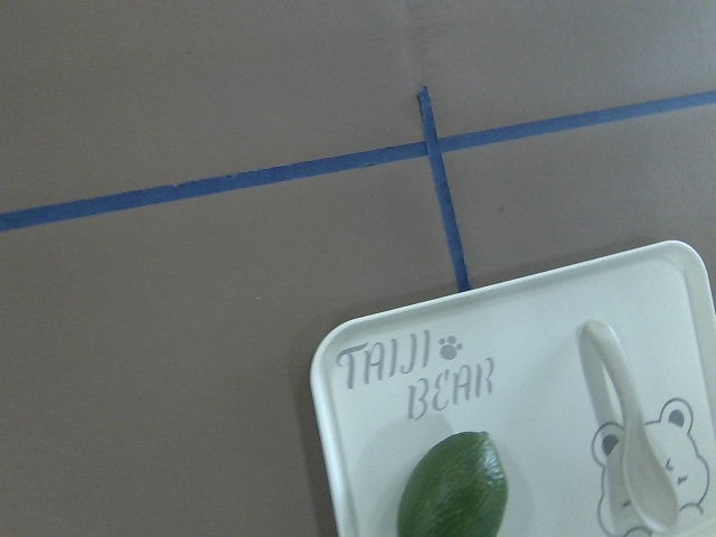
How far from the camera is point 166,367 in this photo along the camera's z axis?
0.984 feet

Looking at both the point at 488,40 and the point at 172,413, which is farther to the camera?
the point at 488,40

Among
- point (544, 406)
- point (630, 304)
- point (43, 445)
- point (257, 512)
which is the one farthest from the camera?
point (630, 304)

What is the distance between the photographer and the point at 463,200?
35.6cm

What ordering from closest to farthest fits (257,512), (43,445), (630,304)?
(43,445)
(257,512)
(630,304)

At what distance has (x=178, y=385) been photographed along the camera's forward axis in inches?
11.85

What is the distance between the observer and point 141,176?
0.987ft

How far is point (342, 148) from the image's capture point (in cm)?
33.4

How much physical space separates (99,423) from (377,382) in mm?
162

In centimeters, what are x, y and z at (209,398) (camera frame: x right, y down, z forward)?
(-8.7, 7.5, 30.5)

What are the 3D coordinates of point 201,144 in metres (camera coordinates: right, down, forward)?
(-0.094, -0.076, 0.311)

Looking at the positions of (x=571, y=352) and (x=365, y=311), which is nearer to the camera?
(x=365, y=311)

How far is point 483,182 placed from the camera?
1.184 ft

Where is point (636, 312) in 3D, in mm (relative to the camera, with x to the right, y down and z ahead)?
(207, 31, 388)

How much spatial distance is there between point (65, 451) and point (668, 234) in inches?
17.18

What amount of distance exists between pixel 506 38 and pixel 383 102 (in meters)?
0.109

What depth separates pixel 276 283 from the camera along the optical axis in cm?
31.9

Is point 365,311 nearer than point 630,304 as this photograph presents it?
Yes

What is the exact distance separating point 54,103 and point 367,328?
0.222 meters

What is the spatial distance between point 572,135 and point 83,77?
326 mm

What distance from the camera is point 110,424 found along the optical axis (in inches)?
11.43

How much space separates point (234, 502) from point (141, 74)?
25.7cm

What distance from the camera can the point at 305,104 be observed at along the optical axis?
0.329 m
